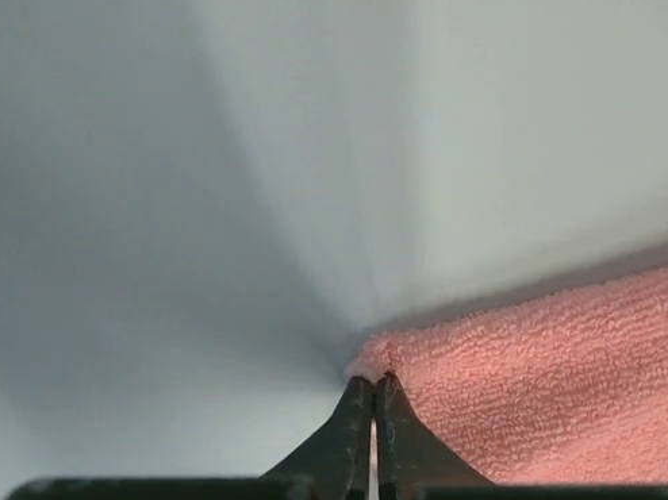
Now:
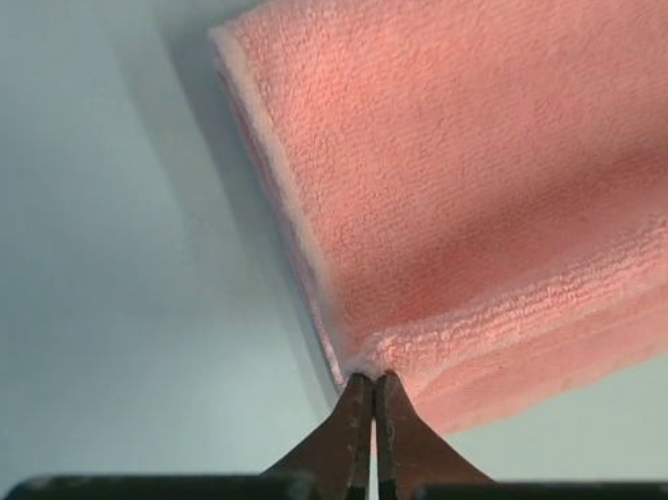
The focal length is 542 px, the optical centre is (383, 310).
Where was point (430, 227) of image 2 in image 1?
out of view
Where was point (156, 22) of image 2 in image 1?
hidden
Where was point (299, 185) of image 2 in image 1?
out of view
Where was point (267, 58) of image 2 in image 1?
out of view
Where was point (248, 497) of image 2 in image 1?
on the gripper
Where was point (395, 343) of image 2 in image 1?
moved
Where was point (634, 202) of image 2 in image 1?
out of view
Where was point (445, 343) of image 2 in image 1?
moved
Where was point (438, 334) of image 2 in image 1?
moved
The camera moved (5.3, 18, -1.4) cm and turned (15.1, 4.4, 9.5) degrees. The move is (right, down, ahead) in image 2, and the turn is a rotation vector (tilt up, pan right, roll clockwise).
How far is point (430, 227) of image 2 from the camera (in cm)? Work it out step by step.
In image 1: out of view, so can't triangulate
Estimated depth ~ 19.1 cm
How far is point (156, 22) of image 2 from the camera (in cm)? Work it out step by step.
In image 1: hidden, so can't triangulate
Estimated depth ~ 16.7 cm
